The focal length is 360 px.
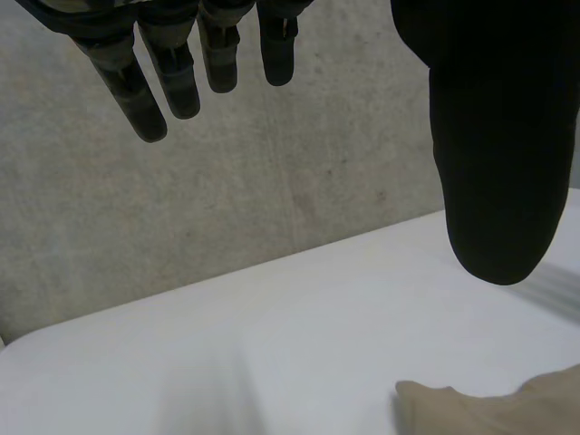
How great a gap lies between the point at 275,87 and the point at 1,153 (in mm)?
479

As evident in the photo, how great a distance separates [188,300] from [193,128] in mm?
316

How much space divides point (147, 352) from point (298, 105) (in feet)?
1.68

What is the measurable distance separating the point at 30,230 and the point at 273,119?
478mm

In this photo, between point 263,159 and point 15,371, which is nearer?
point 15,371

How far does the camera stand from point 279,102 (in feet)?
2.25

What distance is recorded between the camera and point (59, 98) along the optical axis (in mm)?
582

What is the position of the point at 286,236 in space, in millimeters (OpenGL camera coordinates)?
(-9, -35, -753)

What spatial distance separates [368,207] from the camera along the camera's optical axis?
0.79 metres

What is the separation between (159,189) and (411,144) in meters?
0.54

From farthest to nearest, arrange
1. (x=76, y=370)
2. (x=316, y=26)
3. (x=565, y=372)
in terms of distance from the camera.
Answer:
(x=316, y=26) → (x=76, y=370) → (x=565, y=372)

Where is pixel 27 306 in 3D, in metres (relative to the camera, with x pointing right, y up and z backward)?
(-0.478, -0.157, -0.640)

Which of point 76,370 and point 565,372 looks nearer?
point 565,372

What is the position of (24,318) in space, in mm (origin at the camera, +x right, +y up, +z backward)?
(-486, -179, -642)

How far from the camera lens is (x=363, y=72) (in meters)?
0.72

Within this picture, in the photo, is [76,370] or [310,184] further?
[310,184]

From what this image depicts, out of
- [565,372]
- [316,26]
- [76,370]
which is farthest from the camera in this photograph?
[316,26]

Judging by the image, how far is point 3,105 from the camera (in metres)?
0.56

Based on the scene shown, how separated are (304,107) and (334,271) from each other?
0.33m

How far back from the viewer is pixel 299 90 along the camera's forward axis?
0.69 m

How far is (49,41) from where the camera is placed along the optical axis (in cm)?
56.3

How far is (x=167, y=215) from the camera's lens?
672 millimetres

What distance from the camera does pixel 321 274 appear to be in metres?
0.67
